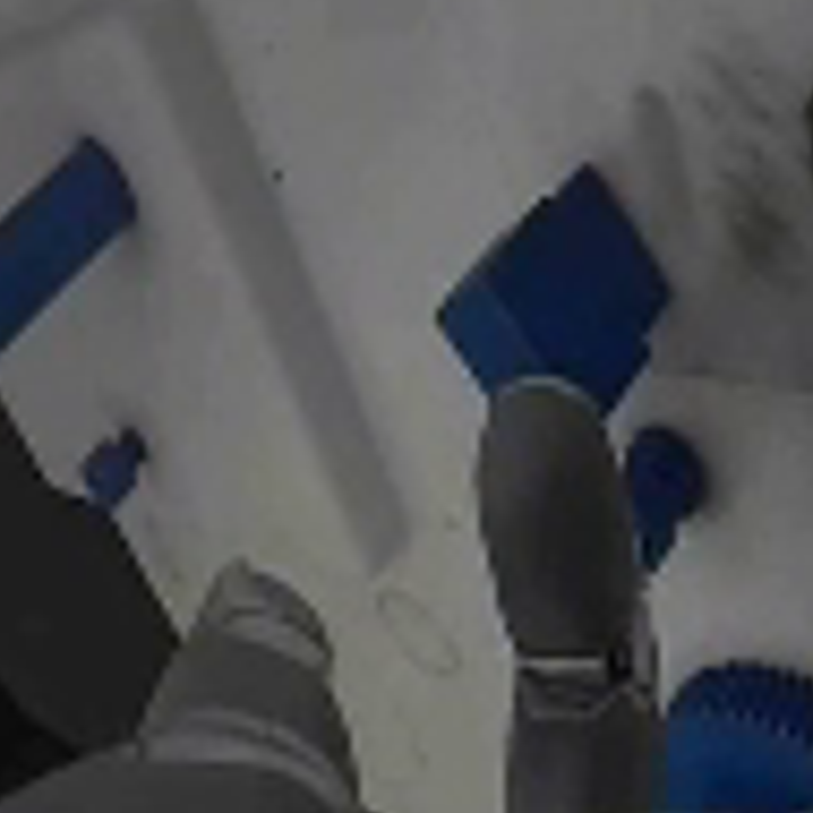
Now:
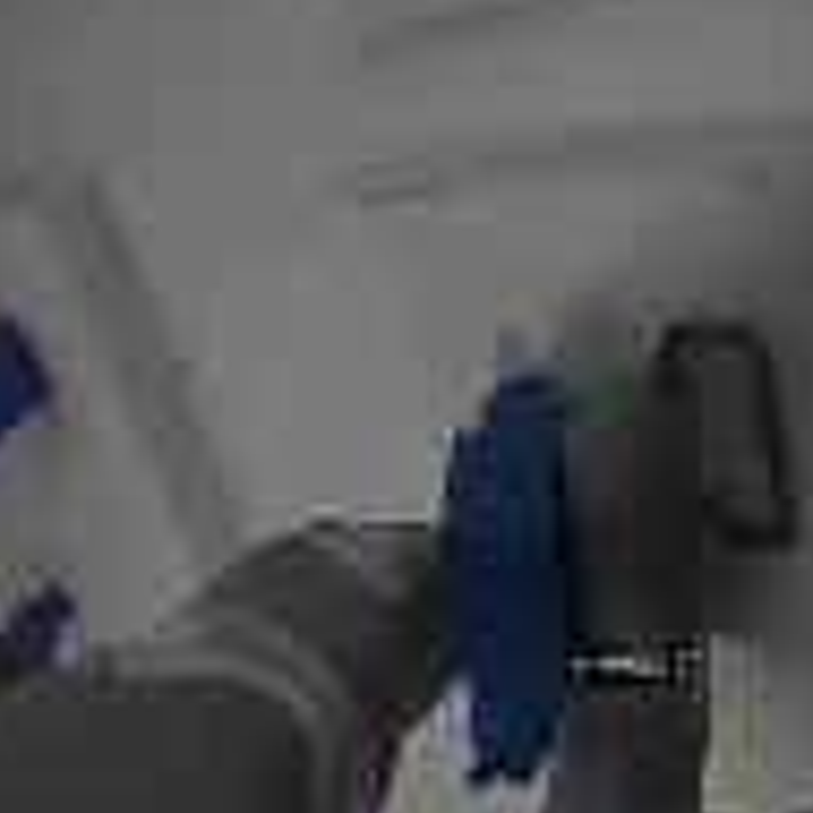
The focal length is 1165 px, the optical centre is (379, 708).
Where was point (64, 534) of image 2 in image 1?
[145, 368]
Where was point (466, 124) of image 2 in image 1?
out of view
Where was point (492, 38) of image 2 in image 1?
out of view
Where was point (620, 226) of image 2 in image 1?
out of view
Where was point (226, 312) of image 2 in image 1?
[330, 110]
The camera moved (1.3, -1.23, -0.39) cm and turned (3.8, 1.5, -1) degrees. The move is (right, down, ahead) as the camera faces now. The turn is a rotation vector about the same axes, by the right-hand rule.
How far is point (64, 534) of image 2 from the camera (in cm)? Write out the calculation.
Same point in image 1: (145, 368)
Lens distortion: too large to triangulate
Estimated depth ~ 23.9 cm
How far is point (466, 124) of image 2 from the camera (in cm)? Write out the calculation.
Same point in image 1: out of view, so can't triangulate
Estimated depth ~ 12.4 cm
